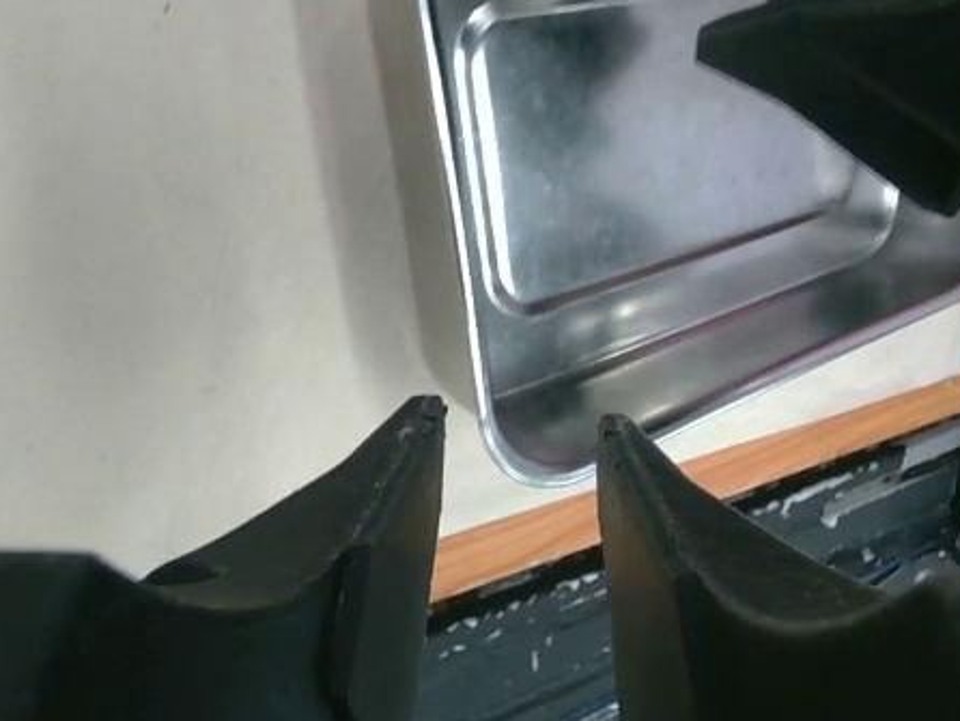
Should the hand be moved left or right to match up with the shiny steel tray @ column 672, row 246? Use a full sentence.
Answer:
Relative to the end effector, the shiny steel tray falls on the right.
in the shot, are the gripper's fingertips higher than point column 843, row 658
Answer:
Yes.
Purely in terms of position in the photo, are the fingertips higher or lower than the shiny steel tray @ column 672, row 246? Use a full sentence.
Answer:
The fingertips are lower in the photo.
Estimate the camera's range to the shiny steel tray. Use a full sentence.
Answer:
From the lens, the shiny steel tray is about 29.1 cm away.
